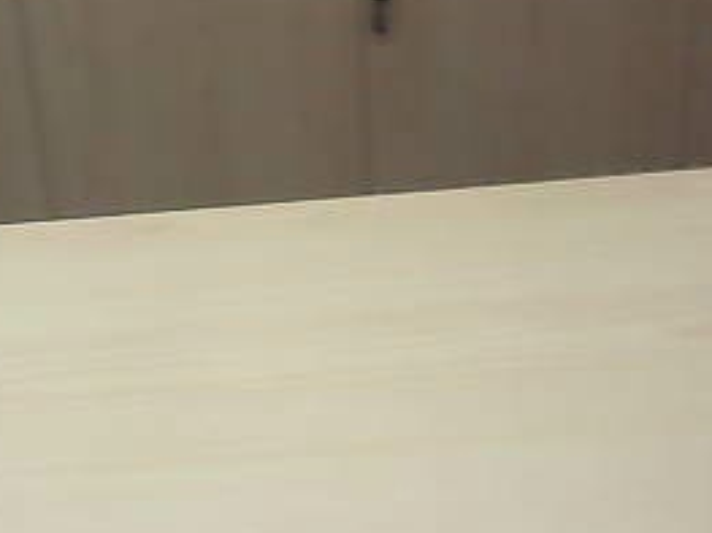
1. Measure the spot at pixel (691, 271) to the spot at pixel (629, 531), straight line. I need it in cm.
Close to 23.7 cm.
2. Can you tell me which is farther away, the spot at pixel (90, 355) or the spot at pixel (261, 447)?
It would be the spot at pixel (90, 355).
3. Please compute the straight-line distance between the spot at pixel (391, 179) and the spot at pixel (90, 355). I need it in cm.
It's about 148.4 cm.
